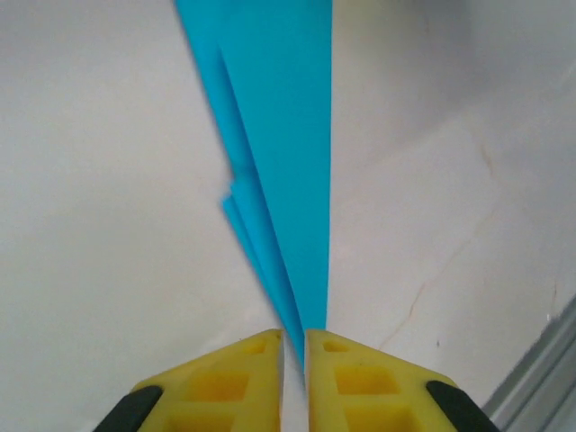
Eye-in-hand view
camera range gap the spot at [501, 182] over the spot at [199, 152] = 7.6 cm
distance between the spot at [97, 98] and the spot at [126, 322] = 7.1 cm
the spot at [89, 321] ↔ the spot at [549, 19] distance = 28.8 cm
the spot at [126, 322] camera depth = 11.3 cm
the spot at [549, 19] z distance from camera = 21.4 cm
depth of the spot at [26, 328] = 10.1 cm
